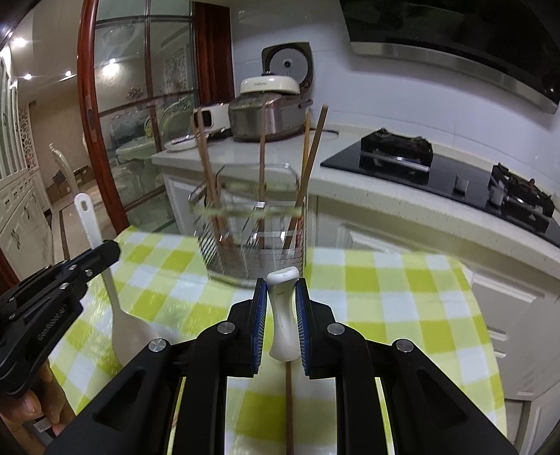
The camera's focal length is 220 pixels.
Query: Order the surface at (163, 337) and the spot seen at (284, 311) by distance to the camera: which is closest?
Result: The spot seen at (284, 311)
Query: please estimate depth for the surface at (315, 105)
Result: 932mm
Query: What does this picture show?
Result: It shows a kitchen where a black gripper reaches over a table with a checked cloth, a wire basket of long-handled utensils and a white utensil.
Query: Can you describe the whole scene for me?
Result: This is a kitchen with a table covered by a yellow-green and white checked cloth, where a wire basket holds several long wooden utensils. Behind it, a pale counter carries a silver and black cooking appliance and a black gas stove beneath a dark range hood. Black gripper parts fill the foreground, and an open wood-framed glass door stands on the left.
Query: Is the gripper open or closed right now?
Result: The gripper's black jaws are open, with a wide gap between them.
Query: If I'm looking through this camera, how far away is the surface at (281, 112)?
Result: 721mm
